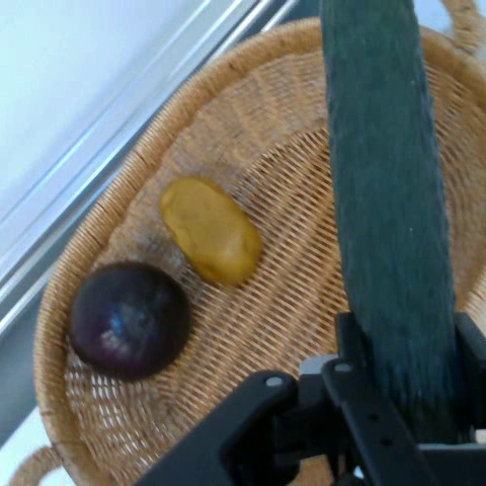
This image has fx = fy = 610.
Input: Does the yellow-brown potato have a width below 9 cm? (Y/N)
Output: Y
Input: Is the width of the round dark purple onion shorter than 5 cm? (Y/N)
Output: N
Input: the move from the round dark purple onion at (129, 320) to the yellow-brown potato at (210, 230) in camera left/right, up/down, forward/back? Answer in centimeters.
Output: right 4.8; up 5.8; forward 2.4
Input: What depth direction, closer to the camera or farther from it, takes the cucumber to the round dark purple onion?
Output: farther
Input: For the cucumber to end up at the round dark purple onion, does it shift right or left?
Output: left
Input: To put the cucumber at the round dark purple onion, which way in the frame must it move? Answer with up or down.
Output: down
